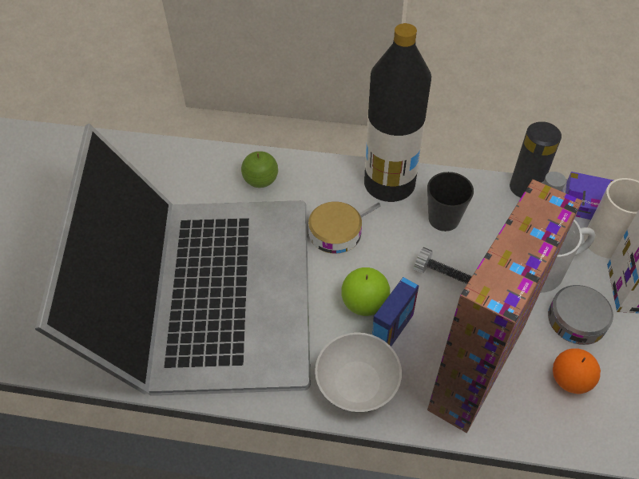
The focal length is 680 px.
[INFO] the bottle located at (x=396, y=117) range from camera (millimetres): 995
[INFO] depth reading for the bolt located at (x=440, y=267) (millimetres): 1040
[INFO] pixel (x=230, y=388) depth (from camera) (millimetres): 939
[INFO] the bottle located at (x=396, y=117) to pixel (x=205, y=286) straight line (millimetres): 380
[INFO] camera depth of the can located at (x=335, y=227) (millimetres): 1074
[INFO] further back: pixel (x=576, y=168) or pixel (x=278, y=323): pixel (x=576, y=168)
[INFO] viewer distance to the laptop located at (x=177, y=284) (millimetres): 1040
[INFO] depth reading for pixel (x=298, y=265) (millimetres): 1060
